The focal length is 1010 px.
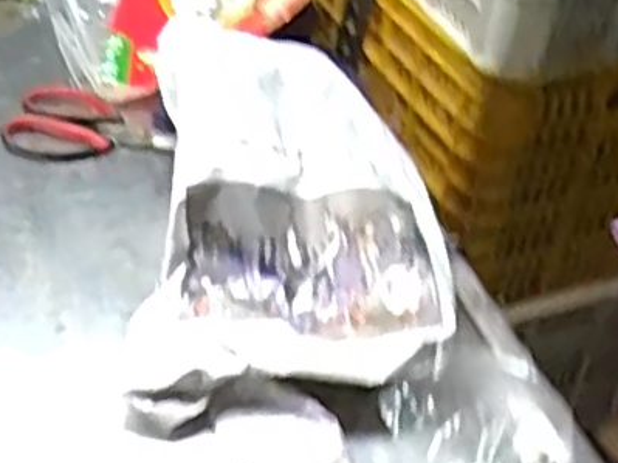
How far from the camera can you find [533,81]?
1.040m

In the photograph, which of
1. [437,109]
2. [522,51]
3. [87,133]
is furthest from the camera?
[437,109]

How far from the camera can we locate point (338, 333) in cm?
68.2

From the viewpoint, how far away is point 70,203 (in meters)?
0.810

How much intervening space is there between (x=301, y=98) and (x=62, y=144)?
0.226 m

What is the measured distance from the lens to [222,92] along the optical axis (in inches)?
30.00

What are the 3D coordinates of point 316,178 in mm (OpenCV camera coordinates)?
(6, -39, 752)

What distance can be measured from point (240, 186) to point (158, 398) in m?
0.165

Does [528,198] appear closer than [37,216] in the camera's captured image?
No

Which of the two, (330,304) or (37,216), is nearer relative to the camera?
(330,304)

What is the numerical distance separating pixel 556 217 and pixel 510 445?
0.622 m

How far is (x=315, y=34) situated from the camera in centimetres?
93.2

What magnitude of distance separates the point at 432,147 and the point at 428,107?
68mm

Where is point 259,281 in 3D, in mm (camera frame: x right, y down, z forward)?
(-35, 35, 712)

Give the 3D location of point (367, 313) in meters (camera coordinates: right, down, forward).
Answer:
(0.040, 0.055, 0.686)

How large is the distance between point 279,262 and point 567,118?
527 mm

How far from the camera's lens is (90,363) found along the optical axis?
69.0cm

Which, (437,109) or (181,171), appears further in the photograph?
(437,109)

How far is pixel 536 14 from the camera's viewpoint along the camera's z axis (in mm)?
998

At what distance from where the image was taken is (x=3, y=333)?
0.707 meters

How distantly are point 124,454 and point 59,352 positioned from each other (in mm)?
95

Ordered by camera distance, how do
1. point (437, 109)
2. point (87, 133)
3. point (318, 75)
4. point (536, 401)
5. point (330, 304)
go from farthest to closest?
point (437, 109) → point (87, 133) → point (318, 75) → point (330, 304) → point (536, 401)

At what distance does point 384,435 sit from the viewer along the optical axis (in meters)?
0.654
